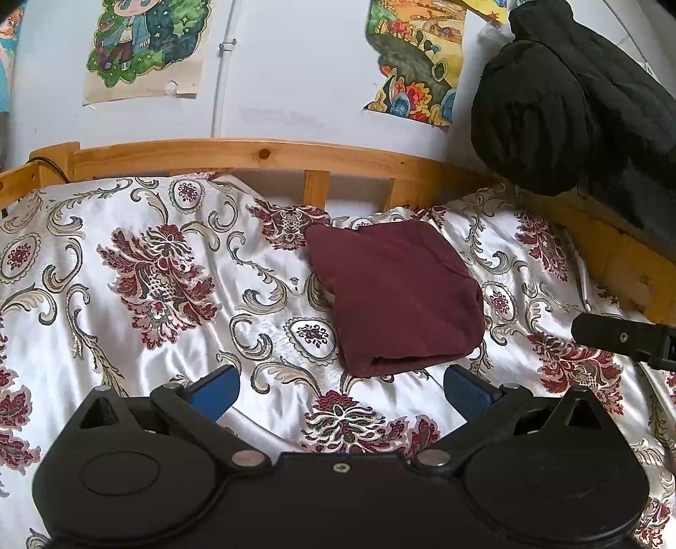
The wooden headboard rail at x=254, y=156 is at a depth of 53cm.
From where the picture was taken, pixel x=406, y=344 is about 35cm away.
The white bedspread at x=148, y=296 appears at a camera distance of 30cm.
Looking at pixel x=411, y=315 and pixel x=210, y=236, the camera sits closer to pixel x=411, y=315.
